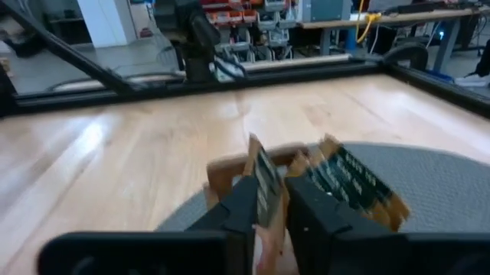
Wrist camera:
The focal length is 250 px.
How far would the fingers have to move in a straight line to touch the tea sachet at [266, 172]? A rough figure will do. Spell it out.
Nineteen millimetres.
